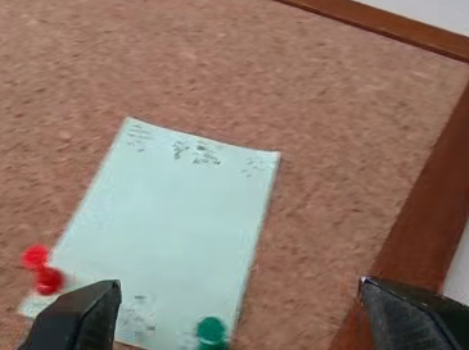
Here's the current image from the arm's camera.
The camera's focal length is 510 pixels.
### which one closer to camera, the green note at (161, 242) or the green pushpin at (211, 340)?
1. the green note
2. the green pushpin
2

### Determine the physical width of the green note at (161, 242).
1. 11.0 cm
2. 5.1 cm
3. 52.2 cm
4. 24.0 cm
2

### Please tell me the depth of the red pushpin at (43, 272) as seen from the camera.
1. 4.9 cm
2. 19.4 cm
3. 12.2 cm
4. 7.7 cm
3

